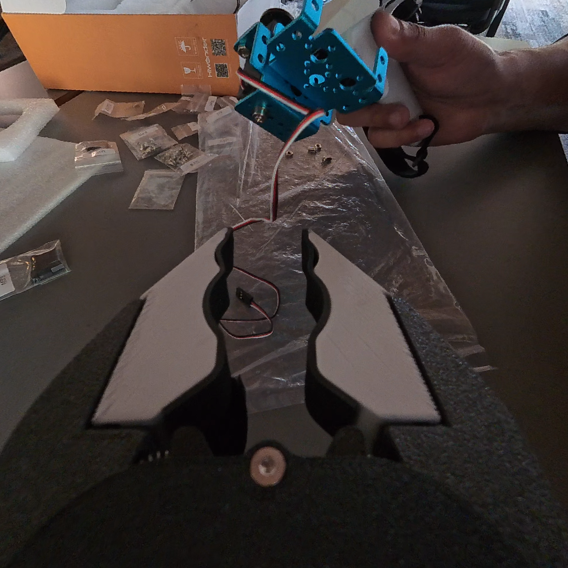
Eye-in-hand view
Question: Say how far pixel (121, 348) is from pixel (360, 93). Measure in centimetres. A rough figure will do. Say it as you would aloud.
Answer: fifteen centimetres

Question: Would you say pixel (389, 225) is behind pixel (121, 348), depth-wise, from the camera's view? Answer yes or no.
Answer: yes

Question: How much is the distance from pixel (436, 523) to pixel (389, 225), in centimetres? A rough figure will do. Say it as you would aloud.
Answer: twenty-four centimetres

Question: Estimate depth: pixel (360, 93). Measure in centimetres. A rough figure will do. Say it as you would aloud.
Answer: fifteen centimetres

Question: whether pixel (543, 441) is farther from the viewer than pixel (460, 84)
Answer yes or no.
Answer: no

